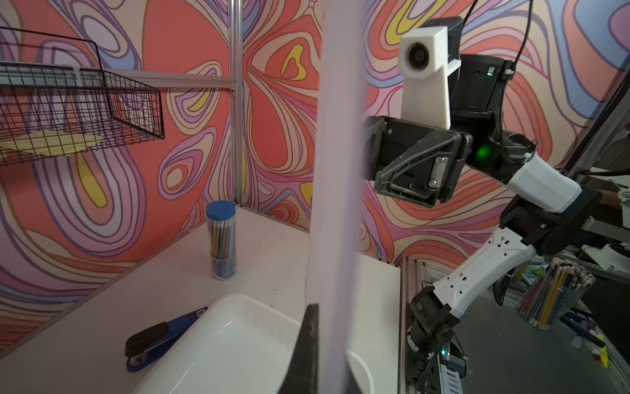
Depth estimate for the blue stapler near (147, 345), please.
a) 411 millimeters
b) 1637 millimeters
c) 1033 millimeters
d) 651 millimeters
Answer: a
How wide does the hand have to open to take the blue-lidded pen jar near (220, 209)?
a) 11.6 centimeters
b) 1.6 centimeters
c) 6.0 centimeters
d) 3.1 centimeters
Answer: c
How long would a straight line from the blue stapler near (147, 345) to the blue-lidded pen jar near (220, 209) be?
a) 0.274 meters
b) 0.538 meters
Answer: a
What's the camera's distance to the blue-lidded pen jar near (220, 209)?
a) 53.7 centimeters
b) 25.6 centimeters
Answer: a
